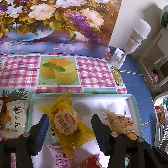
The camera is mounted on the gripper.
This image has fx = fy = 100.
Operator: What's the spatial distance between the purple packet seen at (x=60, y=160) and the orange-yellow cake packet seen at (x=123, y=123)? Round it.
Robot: 13 cm
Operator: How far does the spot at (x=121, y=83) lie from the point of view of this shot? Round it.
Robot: Roughly 33 cm.
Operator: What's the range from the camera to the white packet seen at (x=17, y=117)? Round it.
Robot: The depth is 15 cm.
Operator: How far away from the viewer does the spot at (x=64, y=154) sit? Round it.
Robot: About 14 cm.
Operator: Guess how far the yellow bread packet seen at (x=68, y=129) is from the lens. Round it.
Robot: Depth: 13 cm.
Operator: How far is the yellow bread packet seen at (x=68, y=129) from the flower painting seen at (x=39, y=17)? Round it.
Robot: Approximately 30 cm.
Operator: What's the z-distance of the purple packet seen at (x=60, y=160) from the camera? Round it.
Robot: The camera is 12 cm from the purple packet seen at (x=60, y=160).
